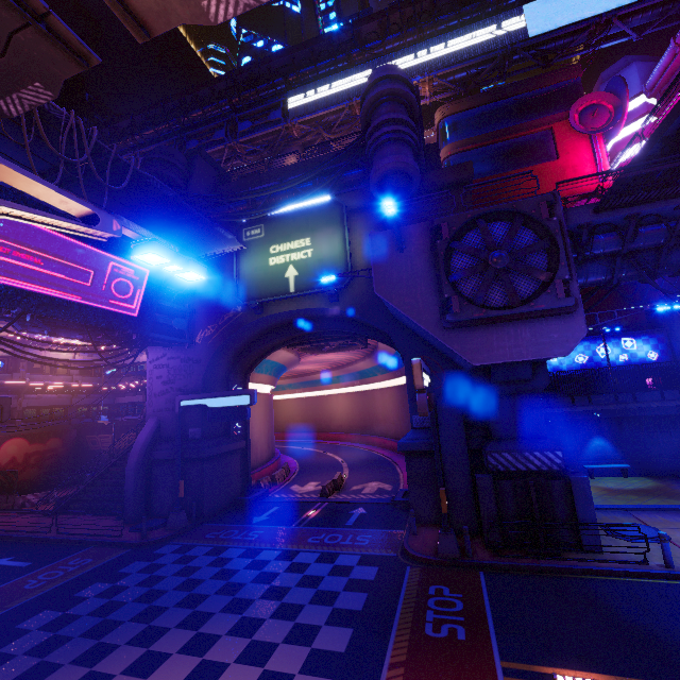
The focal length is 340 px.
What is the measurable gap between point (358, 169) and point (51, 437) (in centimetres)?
3852

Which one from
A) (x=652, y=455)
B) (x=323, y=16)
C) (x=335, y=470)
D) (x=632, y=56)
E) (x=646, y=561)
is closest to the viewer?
(x=646, y=561)

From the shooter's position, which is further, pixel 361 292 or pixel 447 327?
pixel 361 292

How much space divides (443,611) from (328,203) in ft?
65.2

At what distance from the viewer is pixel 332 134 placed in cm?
4234

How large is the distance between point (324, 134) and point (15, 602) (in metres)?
45.5

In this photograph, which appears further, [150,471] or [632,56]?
[632,56]

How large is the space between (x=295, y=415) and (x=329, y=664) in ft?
185

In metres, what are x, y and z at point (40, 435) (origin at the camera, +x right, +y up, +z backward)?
(-29.22, -9.29, -33.22)

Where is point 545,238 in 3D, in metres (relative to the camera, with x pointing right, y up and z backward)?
(7.25, 3.58, -11.98)

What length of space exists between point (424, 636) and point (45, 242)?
19305mm

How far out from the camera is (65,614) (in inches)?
455

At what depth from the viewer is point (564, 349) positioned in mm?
11938

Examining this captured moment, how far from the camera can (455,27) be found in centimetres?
3678

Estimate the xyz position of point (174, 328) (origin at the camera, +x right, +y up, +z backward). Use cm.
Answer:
(-1074, 73, -2211)

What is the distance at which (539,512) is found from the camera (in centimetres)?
1325

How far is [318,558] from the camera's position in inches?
563

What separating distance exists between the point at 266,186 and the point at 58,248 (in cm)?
1302

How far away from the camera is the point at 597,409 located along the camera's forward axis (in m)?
22.7

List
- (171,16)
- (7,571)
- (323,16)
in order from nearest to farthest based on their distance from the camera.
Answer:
(171,16)
(7,571)
(323,16)

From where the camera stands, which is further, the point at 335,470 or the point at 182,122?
the point at 182,122

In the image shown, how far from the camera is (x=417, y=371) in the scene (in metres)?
9.72

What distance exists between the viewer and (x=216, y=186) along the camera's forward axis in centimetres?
2806
